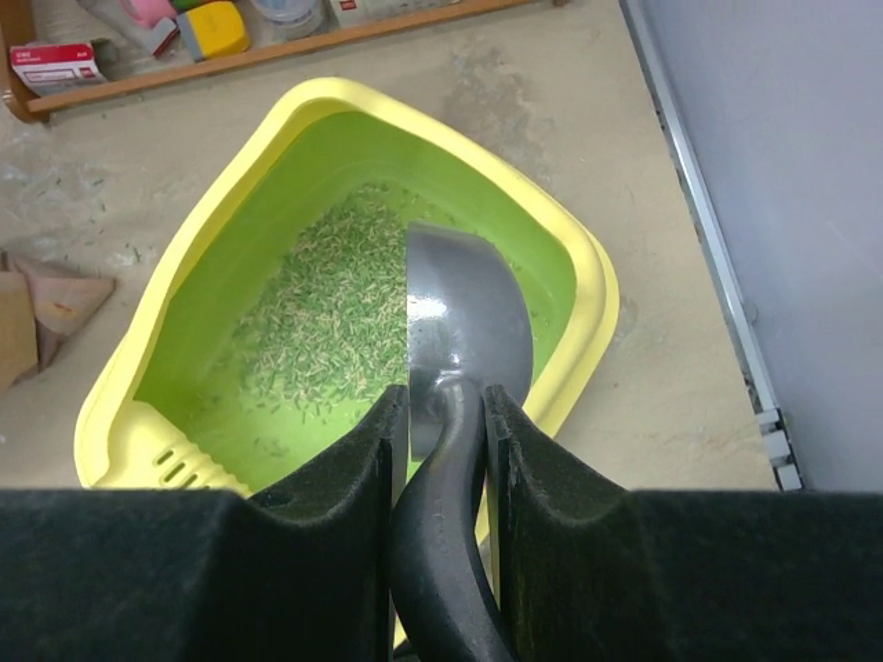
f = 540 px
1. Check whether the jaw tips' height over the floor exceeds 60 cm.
No
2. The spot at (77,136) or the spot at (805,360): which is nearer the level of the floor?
spot at (77,136)
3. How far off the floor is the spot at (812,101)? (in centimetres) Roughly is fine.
12
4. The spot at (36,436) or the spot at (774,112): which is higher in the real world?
spot at (774,112)
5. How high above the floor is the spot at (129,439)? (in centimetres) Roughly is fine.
9
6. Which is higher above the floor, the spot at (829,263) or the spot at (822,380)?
spot at (829,263)
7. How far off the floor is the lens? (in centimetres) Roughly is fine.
46
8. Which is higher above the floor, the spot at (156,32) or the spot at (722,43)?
spot at (722,43)
